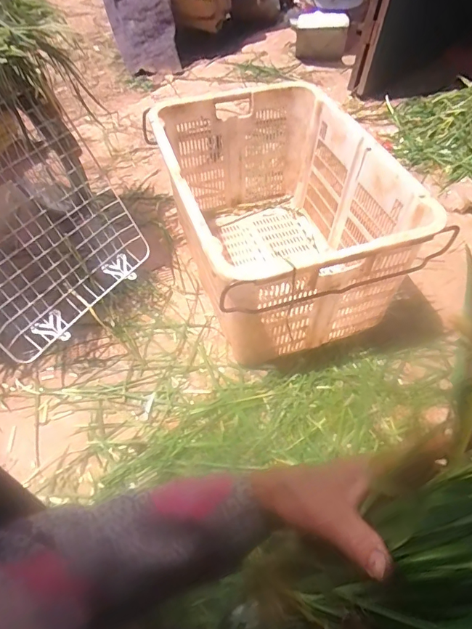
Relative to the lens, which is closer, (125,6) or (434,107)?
(434,107)

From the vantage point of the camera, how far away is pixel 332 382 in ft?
3.399

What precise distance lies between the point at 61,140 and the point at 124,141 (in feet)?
2.909

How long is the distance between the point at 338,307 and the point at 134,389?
0.522m

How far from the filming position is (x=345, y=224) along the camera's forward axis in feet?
4.034

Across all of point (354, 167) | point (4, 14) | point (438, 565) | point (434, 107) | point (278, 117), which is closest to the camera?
point (438, 565)

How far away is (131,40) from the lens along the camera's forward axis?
2.212m

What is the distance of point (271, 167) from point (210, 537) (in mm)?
1355

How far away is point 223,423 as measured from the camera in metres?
0.963

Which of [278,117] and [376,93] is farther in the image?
[376,93]

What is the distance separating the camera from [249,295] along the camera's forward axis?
2.656 ft

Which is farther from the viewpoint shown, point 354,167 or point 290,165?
point 290,165

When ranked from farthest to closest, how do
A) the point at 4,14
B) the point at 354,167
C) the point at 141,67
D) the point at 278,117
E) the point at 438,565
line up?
1. the point at 141,67
2. the point at 278,117
3. the point at 354,167
4. the point at 4,14
5. the point at 438,565

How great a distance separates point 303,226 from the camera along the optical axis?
4.701ft

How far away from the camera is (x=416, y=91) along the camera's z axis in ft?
6.826

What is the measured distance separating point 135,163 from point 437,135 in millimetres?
1219

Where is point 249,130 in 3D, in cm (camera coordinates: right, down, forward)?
(4.1, -56.7, 132.4)

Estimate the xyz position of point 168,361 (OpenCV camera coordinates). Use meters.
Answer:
(-0.171, 0.119, 1.092)

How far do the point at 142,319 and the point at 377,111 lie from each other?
153.3 centimetres

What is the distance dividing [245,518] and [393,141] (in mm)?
1814

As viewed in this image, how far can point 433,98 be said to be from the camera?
1.914 m

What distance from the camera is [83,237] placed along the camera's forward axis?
1.041 meters

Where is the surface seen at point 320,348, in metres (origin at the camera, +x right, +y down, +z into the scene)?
(0.218, 0.087, 1.107)
